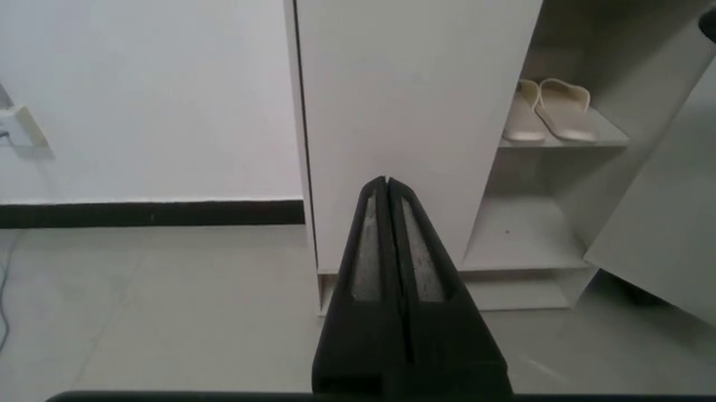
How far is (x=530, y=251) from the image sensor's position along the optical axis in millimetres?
710

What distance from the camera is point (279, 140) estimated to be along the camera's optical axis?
31.16 inches

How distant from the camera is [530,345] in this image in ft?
2.42

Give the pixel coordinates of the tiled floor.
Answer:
(158, 314)

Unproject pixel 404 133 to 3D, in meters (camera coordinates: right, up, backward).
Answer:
(0.060, 0.092, -0.472)

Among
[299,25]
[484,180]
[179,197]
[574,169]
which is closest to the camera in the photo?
[299,25]

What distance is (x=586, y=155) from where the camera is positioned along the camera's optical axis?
0.69m

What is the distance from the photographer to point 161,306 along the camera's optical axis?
0.77 m

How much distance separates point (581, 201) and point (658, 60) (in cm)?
27.2

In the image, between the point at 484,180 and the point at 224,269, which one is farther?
the point at 224,269

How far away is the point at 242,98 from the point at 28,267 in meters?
0.64

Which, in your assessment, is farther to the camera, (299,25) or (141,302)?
(141,302)

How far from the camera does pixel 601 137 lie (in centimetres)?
59.1

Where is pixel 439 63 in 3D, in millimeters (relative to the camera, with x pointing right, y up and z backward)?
(92, 161, -416)

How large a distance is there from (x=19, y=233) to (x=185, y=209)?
418mm

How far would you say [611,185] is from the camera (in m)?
0.63

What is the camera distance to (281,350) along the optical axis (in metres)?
0.71

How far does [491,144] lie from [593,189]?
31.9 centimetres
